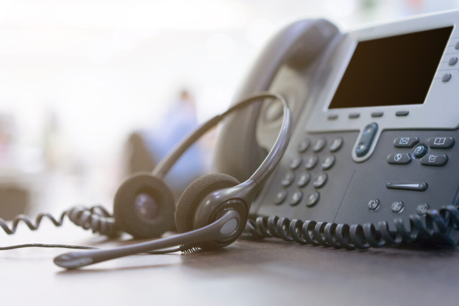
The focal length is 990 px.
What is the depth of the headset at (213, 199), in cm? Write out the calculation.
Endpoints: (67, 269), (286, 100)
Real size: about 22.5 cm
Size in pixels = sqrt((286 - 67)^2 + (269 - 100)^2) = 277 px
Depth = focal length * real size / size in pixels = 990 * 22.5 / 277 = 80.4 cm
